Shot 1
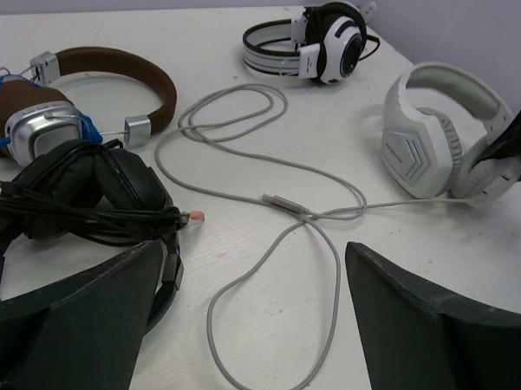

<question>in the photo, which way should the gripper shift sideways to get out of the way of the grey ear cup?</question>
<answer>left</answer>
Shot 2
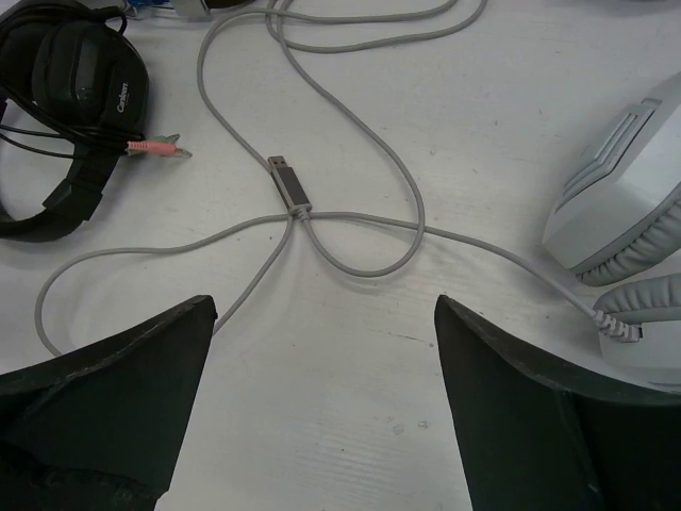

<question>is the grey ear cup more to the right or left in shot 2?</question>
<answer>right</answer>
